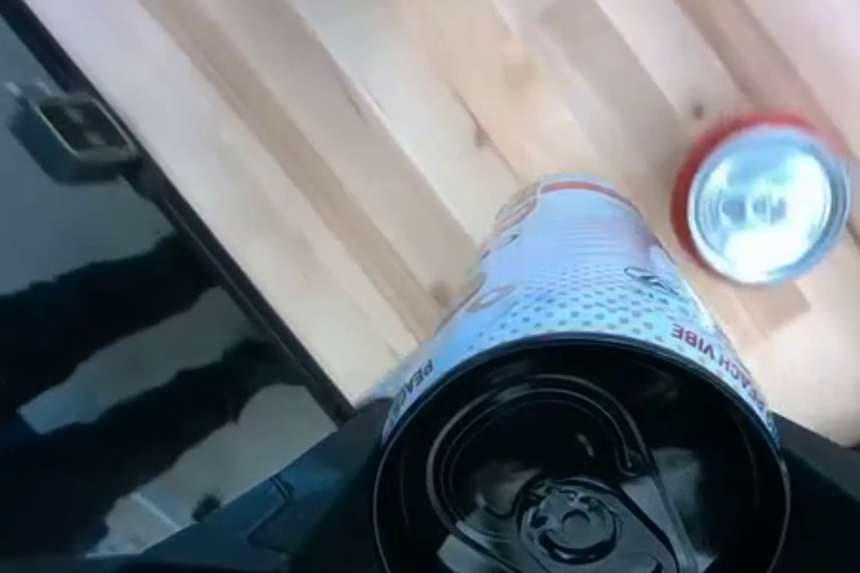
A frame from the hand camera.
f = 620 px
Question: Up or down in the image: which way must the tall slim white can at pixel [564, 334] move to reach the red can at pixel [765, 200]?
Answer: up

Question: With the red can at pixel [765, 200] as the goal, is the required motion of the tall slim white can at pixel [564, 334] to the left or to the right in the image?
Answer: right

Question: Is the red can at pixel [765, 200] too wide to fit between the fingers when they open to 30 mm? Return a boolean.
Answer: True

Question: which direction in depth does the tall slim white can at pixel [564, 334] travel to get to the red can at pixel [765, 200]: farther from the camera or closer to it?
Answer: farther

